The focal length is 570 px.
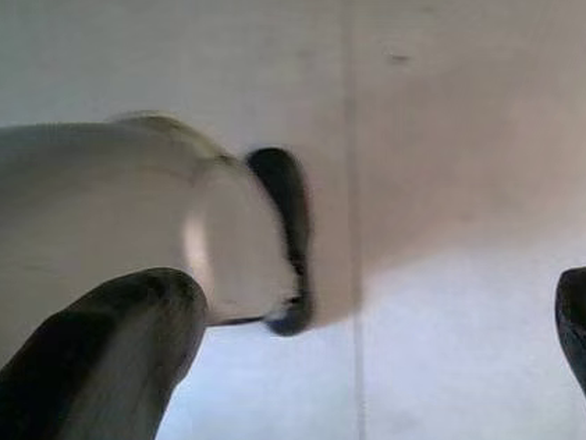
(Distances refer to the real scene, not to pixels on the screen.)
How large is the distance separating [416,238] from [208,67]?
11.33 inches

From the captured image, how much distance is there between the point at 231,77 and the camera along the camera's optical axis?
1.990 feet

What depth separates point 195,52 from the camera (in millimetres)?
609

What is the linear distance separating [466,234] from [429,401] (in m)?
0.20

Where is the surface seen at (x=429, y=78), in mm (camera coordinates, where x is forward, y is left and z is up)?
(581, -143, 148)

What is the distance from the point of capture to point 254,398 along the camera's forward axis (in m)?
0.65

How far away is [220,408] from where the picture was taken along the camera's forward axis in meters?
0.66

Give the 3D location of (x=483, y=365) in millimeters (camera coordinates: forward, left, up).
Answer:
(612, -214, -164)

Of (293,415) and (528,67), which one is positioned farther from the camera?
(293,415)

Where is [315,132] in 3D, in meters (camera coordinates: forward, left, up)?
(0.601, -0.025, 0.092)

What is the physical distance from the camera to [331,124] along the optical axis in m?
0.60

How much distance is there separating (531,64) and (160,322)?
577mm

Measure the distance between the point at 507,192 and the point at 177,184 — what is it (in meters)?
0.47

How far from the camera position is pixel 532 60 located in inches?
22.35

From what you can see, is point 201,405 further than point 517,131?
Yes

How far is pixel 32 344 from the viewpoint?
0.240ft

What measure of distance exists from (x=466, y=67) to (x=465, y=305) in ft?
0.84

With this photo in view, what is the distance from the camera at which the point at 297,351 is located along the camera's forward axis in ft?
2.08

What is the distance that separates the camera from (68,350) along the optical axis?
71 mm

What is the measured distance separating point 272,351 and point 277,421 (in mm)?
84
